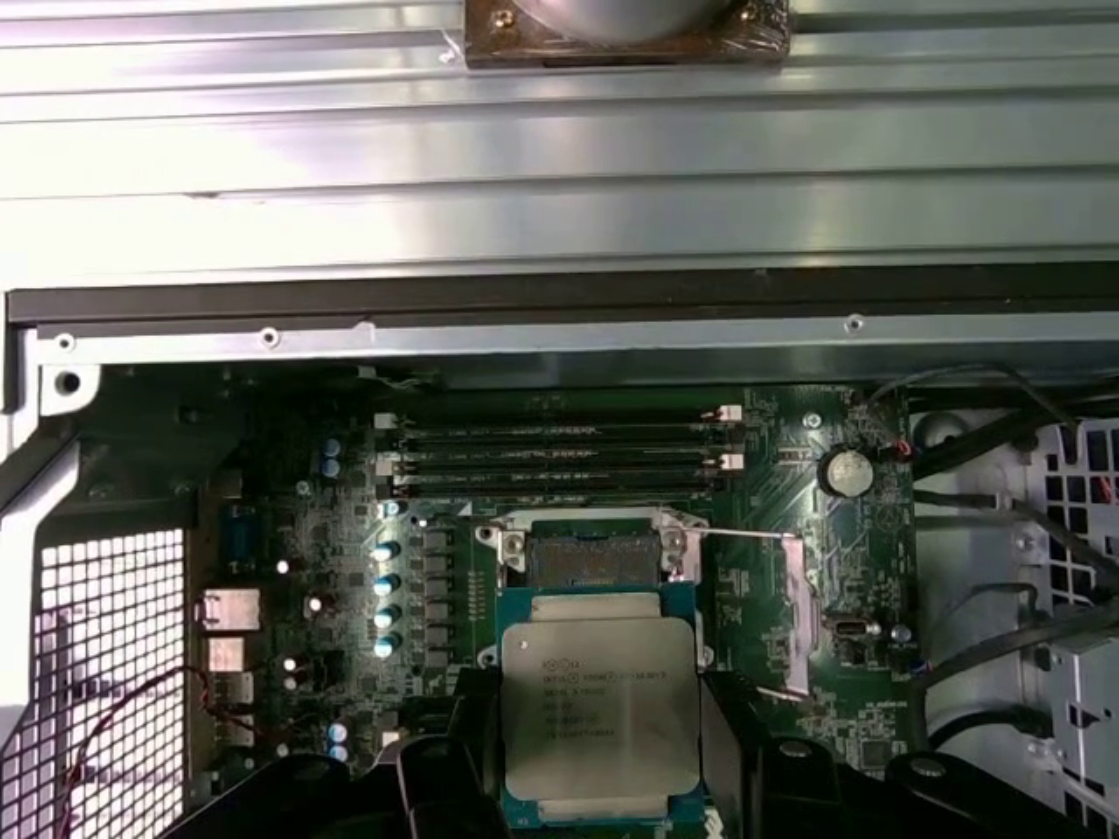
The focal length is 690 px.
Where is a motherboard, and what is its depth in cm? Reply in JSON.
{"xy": [410, 533], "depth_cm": 30.8}
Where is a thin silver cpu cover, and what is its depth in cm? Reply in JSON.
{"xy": [600, 694], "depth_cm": 14.4}
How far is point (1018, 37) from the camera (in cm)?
33.2
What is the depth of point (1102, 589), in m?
0.28
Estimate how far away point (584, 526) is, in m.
0.31
